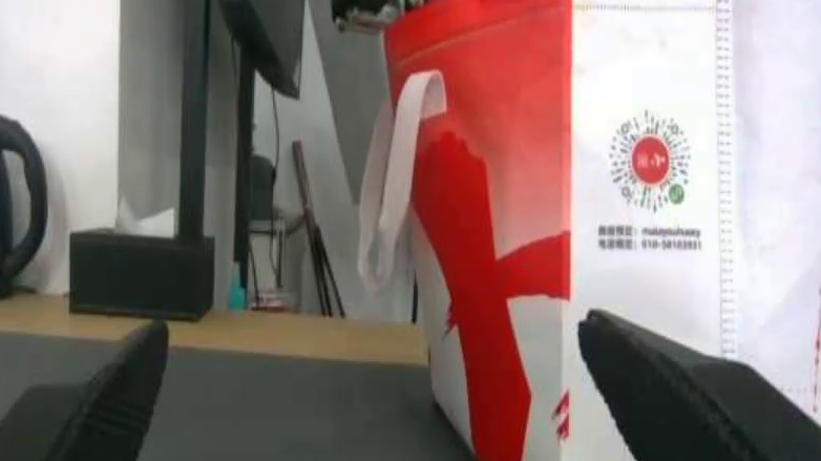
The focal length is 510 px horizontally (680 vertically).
Need to know how long the black tissue box near x=125, y=275 is before moving on. It's about 8.4 inches long.
how far away is the bag near x=608, y=137 from the black tissue box near x=125, y=275 Approximately 27.3 inches.
Now determine: the bag near x=608, y=137 or the black tissue box near x=125, y=275, which is farther from the camera? The black tissue box sits farther back.
